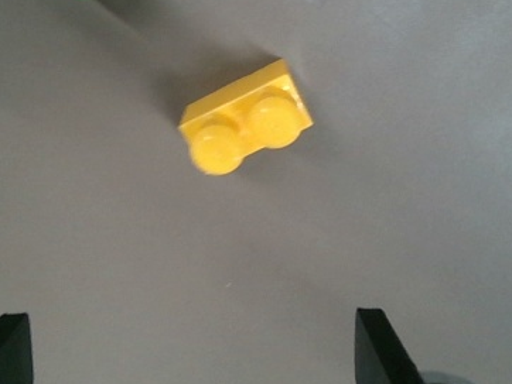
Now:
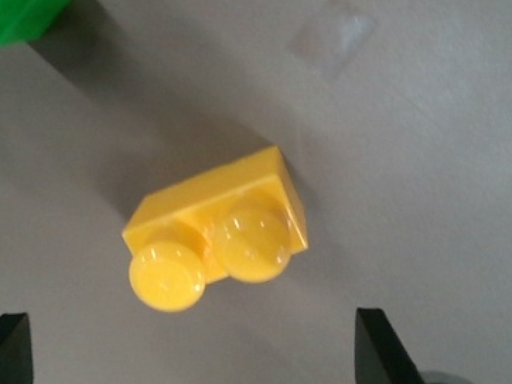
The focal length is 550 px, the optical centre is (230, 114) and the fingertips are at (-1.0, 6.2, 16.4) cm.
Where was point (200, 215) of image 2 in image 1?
[235, 108]
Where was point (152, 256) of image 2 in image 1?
[205, 137]
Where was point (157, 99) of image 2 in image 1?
[191, 30]
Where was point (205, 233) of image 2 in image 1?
[240, 121]
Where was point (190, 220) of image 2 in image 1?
[228, 113]
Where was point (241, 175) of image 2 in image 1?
[260, 79]
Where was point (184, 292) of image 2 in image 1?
[229, 161]
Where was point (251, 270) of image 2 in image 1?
[275, 139]
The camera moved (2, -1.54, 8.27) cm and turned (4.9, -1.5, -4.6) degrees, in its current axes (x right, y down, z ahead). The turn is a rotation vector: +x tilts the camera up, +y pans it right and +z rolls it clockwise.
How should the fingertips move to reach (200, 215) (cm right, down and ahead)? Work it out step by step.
In image 1: (235, 108)
Lens distortion: small
With the camera's turn undone = (235, 108) rotated by (-4.9, 1.5, 4.6) degrees = (248, 156)
Disparity in y = 156 − 215 = -59 px
Pixels from centre = 156 − 114 = 42 px
Depth = (focal length × move down − pixels from centre × move ahead) ÷ disparity = (550 × (-1.54) − 42 × 8.27) ÷ (-59) = (-847 − 347.34) ÷ (-59) = -1194.34 ÷ (-59) = 20.2 cm
Right of the camera = (x − centre x) × depth ÷ focal length = (200 − 230) × 20.2 ÷ 550 = -1.1 cm
Down from the camera = (y − centre y) × depth ÷ focal length = (215 − 114) × 20.2 ÷ 550 = 3.7 cm
Offset = (right, down, depth) − fingertips = (-1.1, 3.7, 20.2) − (-1.0, 6.2, 16.4) = (-0.1, -2.5, 3.8) cm
Between the fingers? no
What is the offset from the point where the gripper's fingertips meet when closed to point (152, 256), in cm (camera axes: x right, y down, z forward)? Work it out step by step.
In image 1: (205, 137)
Lens distortion: small
With the camera's turn undone = (205, 137) rotated by (-4.9, 1.5, 4.6) degrees = (216, 183)
Disparity in y = 183 − 256 = -73 px
Pixels from centre = 183 − 114 = 69 px
Depth = (focal length × move down − pixels from centre × move ahead) ÷ disparity = (550 × (-1.54) − 69 × 8.27) ÷ (-73) = (-847 − 570.63) ÷ (-73) = -1417.63 ÷ (-73) = 19.4 cm
Right of the camera = (x − centre x) × depth ÷ focal length = (152 − 230) × 19.4 ÷ 550 = -2.8 cm
Down from the camera = (y − centre y) × depth ÷ focal length = (256 − 114) × 19.4 ÷ 550 = 5.0 cm
Offset = (right, down, depth) − fingertips = (-2.8, 5.0, 19.4) − (-1.0, 6.2, 16.4) = (-1.8, -1.2, 3.0) cm
Between the fingers? no
